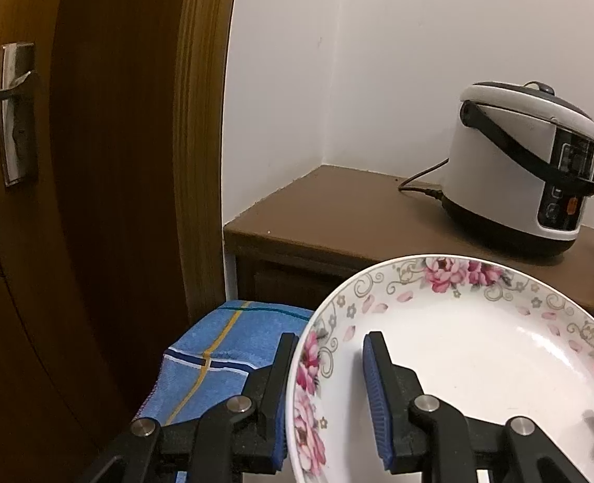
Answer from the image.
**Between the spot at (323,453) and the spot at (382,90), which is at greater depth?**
the spot at (382,90)

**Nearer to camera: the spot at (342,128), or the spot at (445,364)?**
the spot at (445,364)

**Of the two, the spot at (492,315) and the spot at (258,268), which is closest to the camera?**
the spot at (492,315)

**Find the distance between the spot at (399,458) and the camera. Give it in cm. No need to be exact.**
6 cm

